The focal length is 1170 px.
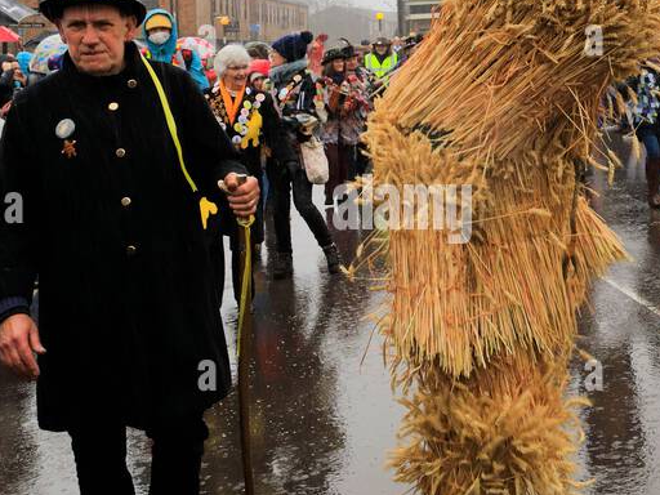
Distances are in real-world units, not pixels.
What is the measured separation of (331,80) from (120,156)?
8957mm

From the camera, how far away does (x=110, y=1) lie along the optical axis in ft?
13.2

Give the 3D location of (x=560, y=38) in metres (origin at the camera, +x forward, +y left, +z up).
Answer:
(3.82, -0.76, 0.69)

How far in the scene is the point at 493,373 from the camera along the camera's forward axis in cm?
397

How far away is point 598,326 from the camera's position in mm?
8293

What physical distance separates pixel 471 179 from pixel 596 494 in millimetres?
2010

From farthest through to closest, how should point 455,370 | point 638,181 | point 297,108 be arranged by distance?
point 638,181 > point 297,108 > point 455,370

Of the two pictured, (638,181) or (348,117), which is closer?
(348,117)

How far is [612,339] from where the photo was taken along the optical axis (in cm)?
790

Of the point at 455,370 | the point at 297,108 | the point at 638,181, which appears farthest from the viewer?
the point at 638,181

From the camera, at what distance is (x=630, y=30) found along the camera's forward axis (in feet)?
12.5

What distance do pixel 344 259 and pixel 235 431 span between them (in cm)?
565

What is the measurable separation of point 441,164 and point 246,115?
6.22 m

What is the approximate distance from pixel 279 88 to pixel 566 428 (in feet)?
25.2

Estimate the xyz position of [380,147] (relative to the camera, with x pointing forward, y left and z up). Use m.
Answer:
(4.02, -0.18, 0.34)

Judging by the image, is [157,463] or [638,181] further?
[638,181]

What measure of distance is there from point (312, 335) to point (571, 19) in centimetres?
513

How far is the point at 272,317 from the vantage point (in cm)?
931

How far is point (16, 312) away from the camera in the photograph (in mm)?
3962

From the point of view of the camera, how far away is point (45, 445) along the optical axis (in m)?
6.44

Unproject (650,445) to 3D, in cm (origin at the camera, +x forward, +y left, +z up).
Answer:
(580, -162, -100)

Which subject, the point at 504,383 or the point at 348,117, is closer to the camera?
the point at 504,383

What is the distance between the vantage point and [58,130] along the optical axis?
13.2 ft
